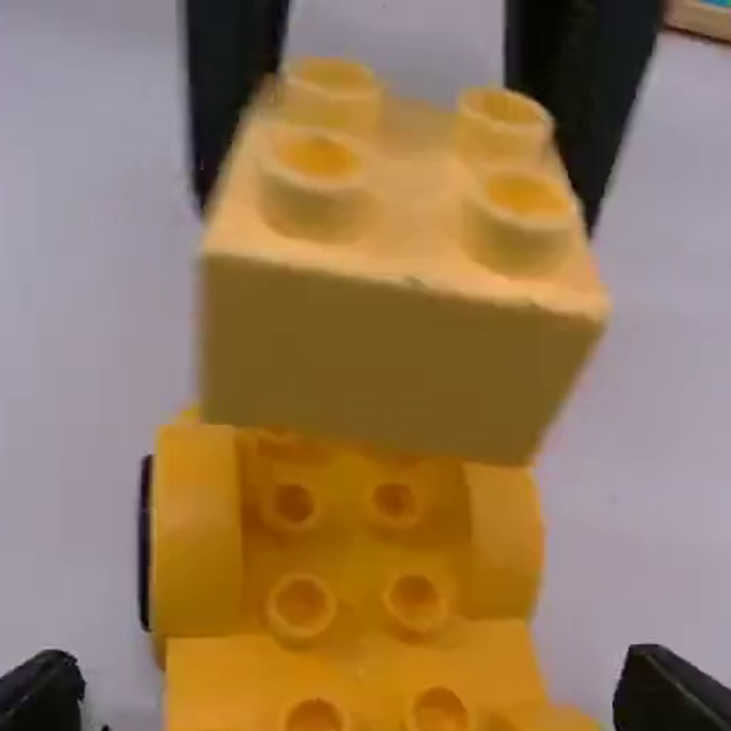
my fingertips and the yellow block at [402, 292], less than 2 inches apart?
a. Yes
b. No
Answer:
b.
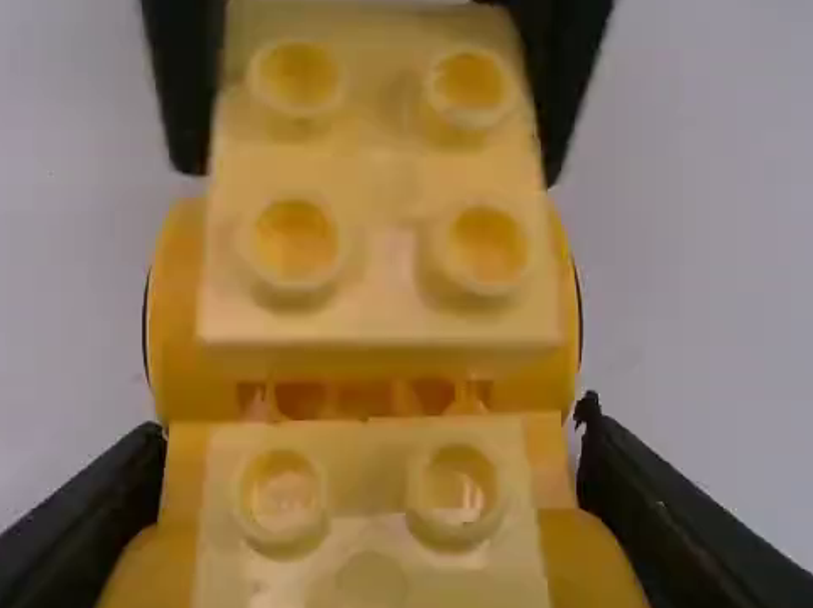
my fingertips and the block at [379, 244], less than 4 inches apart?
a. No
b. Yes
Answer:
b.
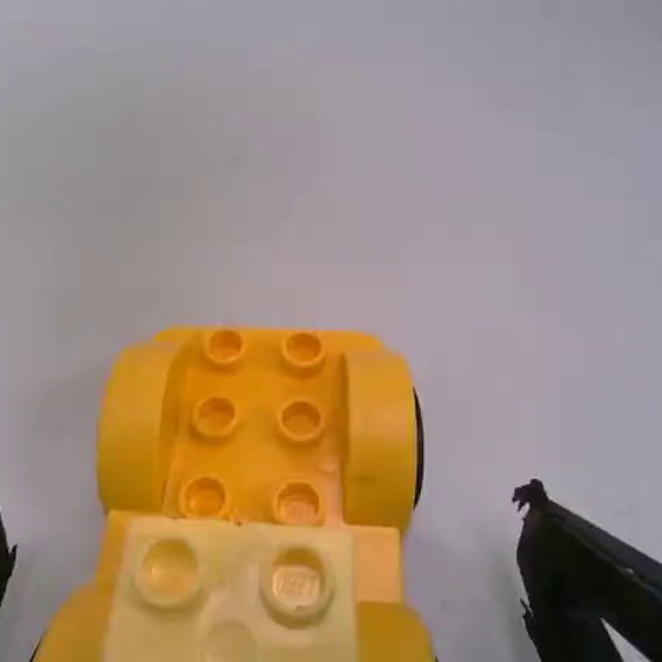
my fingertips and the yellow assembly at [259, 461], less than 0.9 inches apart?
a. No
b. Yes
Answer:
b.
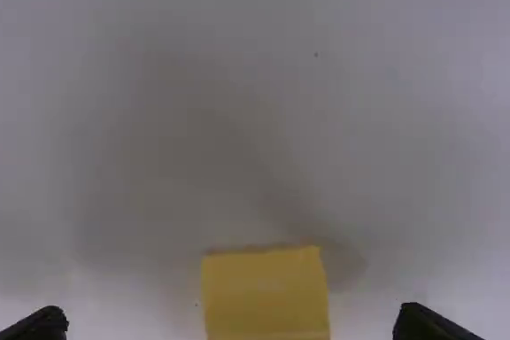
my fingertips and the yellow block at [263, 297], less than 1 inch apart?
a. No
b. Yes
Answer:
b.
